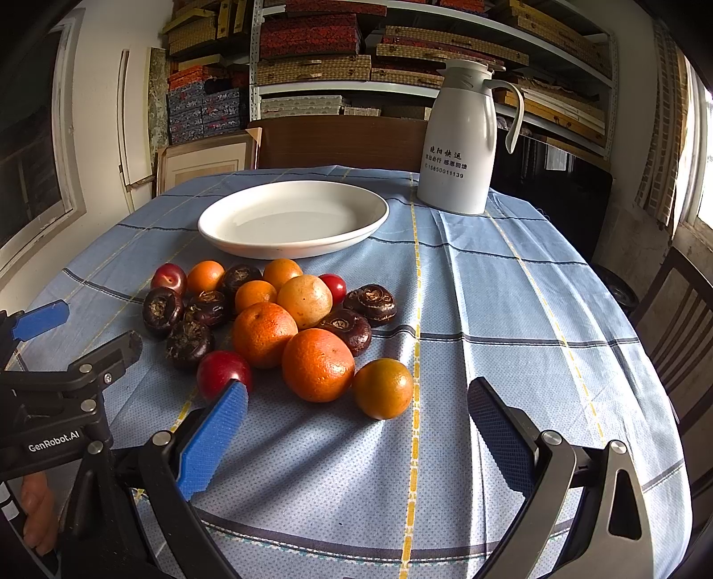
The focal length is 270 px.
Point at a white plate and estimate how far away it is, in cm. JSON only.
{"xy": [290, 220], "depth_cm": 37.7}
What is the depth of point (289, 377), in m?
0.152
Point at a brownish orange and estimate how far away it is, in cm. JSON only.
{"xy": [317, 362], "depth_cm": 15.0}
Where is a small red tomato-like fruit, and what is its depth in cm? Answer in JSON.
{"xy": [221, 366], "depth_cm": 14.5}
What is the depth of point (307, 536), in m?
0.100
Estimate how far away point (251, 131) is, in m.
1.038
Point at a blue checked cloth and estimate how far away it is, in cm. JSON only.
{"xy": [308, 491], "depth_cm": 11.9}
